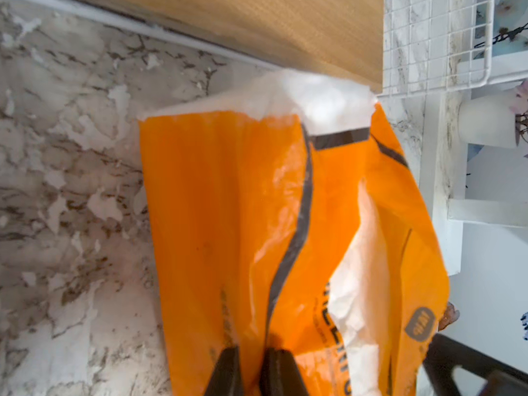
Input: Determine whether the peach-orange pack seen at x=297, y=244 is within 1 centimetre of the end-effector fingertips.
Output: no
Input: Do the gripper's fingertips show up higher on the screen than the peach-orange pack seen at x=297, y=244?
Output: no
